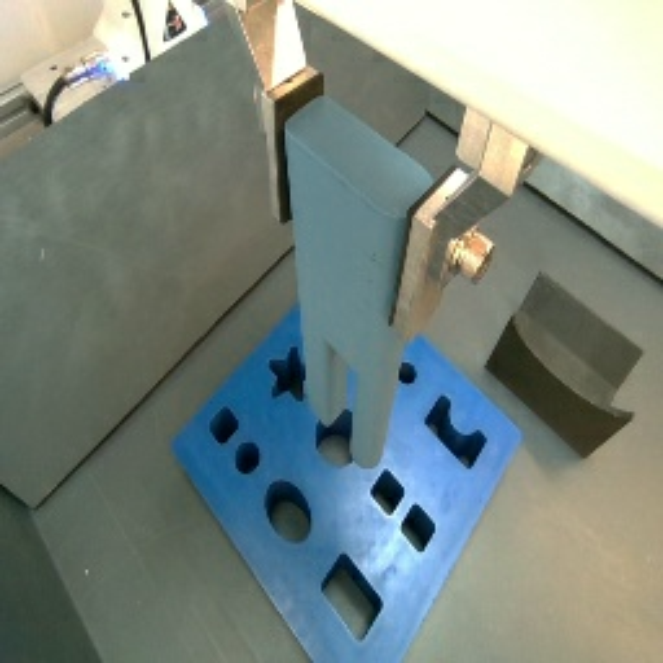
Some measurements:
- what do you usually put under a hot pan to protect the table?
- A trivet
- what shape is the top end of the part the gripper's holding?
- It's an elongated oblong with rounded ends.
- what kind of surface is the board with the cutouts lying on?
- A flat grey surface
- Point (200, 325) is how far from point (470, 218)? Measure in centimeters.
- about 39.5 centimetres
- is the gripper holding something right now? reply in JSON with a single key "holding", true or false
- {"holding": true}
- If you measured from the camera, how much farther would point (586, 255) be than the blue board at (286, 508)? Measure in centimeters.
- about 15.3 centimetres
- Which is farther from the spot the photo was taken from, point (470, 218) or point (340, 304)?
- point (340, 304)
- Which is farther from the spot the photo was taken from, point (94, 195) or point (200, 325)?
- point (200, 325)
